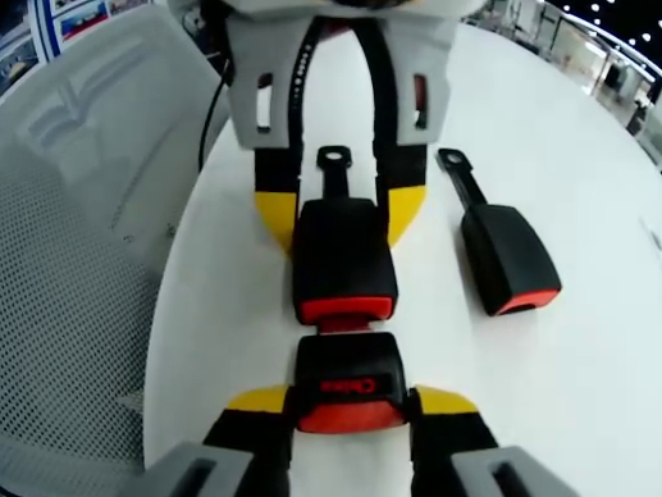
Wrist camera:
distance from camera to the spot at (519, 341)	5.2 in
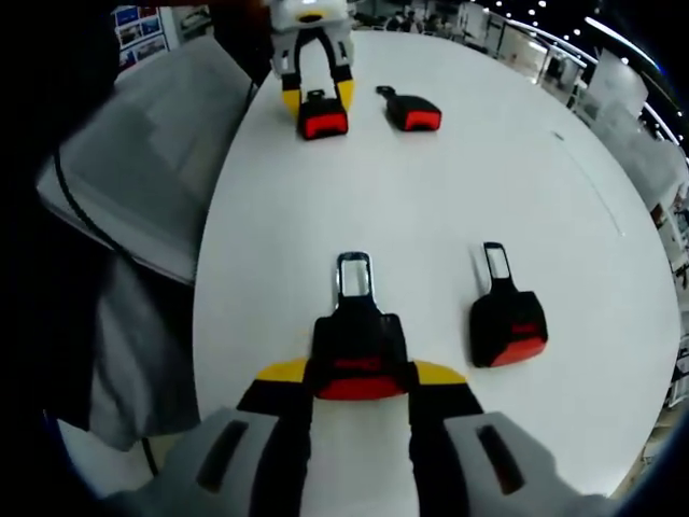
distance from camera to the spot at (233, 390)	4.6 in
